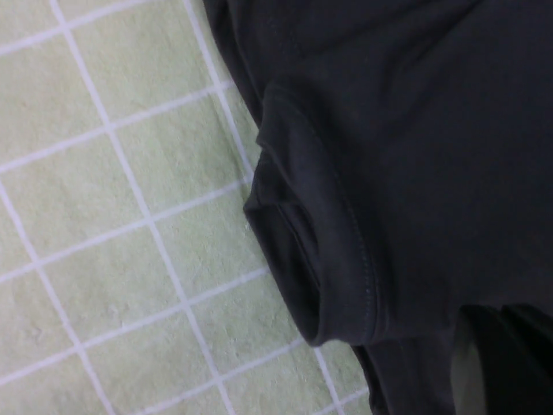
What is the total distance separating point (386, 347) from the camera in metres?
0.231

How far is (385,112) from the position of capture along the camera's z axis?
20.5cm

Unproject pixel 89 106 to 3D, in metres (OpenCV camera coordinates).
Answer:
(-0.073, -0.039, 0.208)

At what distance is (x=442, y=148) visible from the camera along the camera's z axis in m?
0.213

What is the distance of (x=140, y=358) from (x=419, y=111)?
0.158 metres

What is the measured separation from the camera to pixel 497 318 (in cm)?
10.6

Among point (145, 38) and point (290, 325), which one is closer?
point (145, 38)

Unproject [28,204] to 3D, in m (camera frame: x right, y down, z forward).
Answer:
(-0.097, -0.001, 0.210)

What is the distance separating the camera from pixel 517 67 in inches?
8.37

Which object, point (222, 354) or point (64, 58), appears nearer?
point (64, 58)

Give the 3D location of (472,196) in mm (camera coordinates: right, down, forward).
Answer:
(83, -5, 219)

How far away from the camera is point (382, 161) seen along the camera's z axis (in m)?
0.208

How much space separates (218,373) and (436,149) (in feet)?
0.454

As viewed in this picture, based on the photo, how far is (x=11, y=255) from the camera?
0.212 metres

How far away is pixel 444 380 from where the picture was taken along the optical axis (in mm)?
238

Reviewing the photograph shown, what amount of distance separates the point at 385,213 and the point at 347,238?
0.090 ft

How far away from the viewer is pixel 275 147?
0.193m

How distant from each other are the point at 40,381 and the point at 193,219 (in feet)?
0.305

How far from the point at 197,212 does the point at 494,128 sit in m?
0.130

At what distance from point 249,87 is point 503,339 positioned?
0.477 feet
